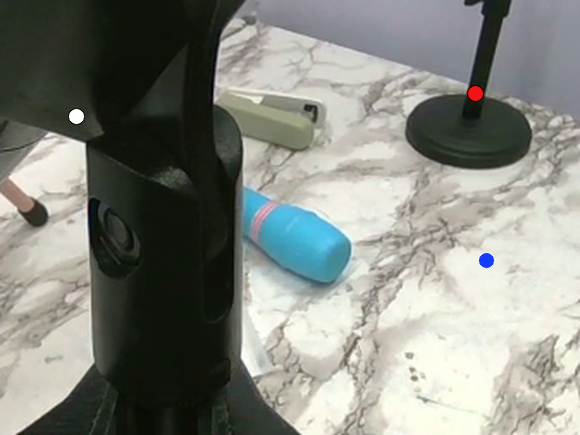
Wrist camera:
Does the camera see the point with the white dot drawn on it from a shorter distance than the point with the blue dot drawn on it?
yes

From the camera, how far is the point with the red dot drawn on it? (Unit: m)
0.644

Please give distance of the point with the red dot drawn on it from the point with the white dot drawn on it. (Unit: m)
0.598

